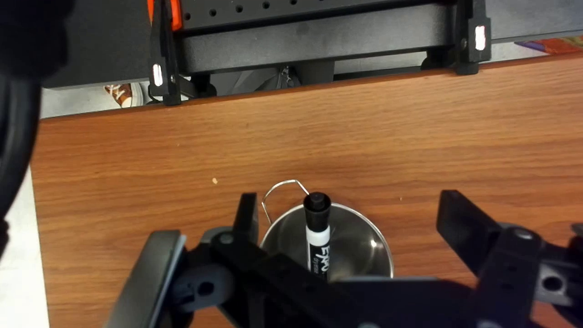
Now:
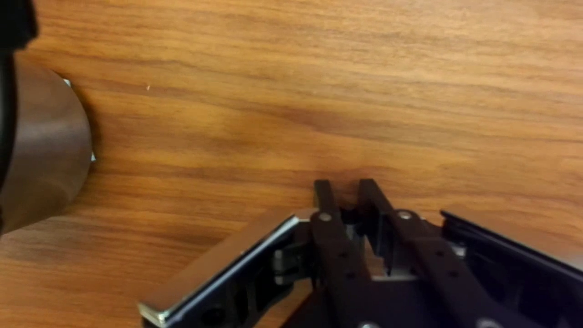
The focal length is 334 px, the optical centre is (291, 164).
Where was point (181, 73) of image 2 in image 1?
[421, 186]
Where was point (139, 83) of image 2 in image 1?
[394, 197]
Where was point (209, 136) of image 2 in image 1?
hidden
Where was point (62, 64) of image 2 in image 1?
[343, 195]
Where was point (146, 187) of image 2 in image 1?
[409, 260]
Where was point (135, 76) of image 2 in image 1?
[391, 193]
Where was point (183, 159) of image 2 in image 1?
[431, 238]
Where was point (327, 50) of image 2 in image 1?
[514, 156]
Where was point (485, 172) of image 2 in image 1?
out of view
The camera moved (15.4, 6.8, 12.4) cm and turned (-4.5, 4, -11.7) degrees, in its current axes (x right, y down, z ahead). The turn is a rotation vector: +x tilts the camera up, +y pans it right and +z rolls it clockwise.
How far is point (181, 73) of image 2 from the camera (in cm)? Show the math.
Match in image 1: (421, 186)
Lens distortion: small
Without the rotation = (421, 186) rotated by (4.5, -4, 11.7) degrees = (390, 183)
Shift in x = 390 - 181 = 209 px
Pixels from centre = 390 - 291 = 99 px
Depth = (focal length * move right - pixels from centre * move ahead) / shift = (334 * 15.4 - 99 * 12.4) / 209 = (5143.6 - 1227.6) / 209 = 3916 / 209 = 18.7 cm
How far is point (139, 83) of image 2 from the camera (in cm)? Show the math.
Match in image 1: (394, 197)
Lens distortion: small
Without the rotation = (394, 197) rotated by (4.5, -4, 11.7) degrees = (363, 188)
Shift in x = 363 - 139 = 224 px
Pixels from centre = 363 - 291 = 72 px
Depth = (focal length * move right - pixels from centre * move ahead) / shift = (334 * 15.4 - 72 * 12.4) / 224 = (5143.6 - 892.8) / 224 = 4250.8 / 224 = 19.0 cm
